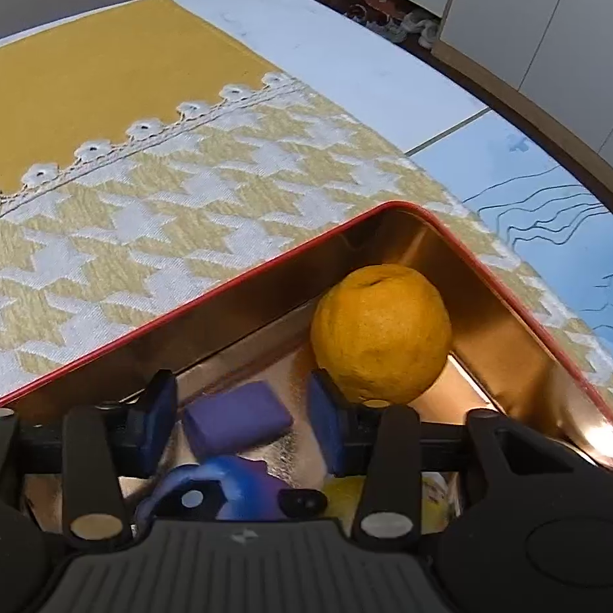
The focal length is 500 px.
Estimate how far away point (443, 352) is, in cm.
16.5
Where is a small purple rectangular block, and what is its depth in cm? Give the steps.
Pixel: (234, 420)
Endpoints: (228, 390), (245, 448)
Size in pixels = sqrt((245 - 228)**2 + (448 - 390)**2) = 60 px
Real size ~ 2.2 cm
Depth = focal length * real size / size in pixels = 500 * 2.2 / 60 = 18.3 cm
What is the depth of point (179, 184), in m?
0.266
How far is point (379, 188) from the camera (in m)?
0.278
